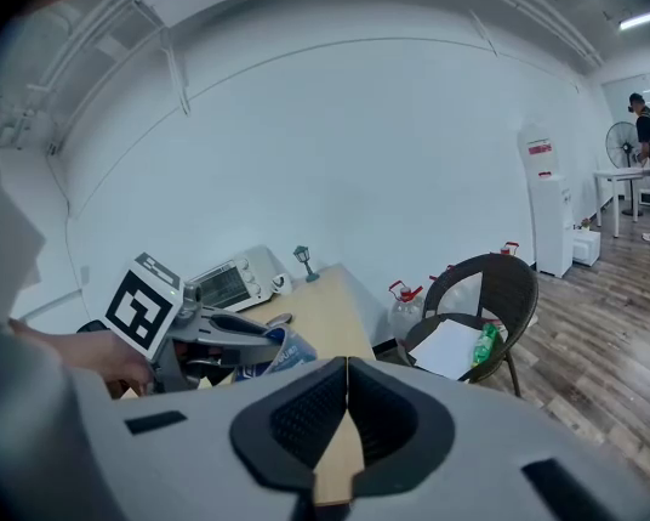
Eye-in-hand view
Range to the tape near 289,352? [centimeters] 16.7
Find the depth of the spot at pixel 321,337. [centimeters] 42.6
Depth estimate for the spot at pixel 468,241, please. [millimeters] 1022
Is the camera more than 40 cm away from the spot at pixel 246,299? Yes.
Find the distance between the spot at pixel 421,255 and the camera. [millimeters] 1041
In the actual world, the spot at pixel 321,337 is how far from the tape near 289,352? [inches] 10.9
